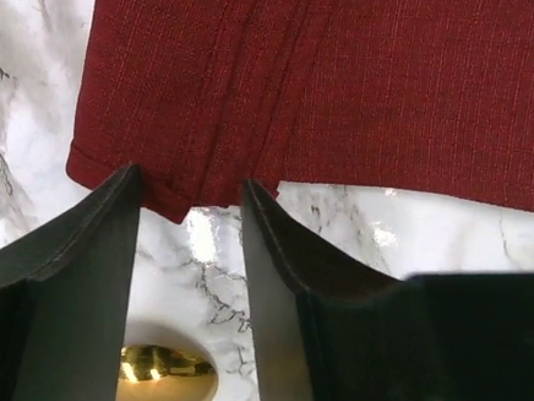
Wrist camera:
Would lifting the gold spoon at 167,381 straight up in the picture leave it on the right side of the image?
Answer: no
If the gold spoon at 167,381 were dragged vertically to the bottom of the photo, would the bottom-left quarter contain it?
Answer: yes
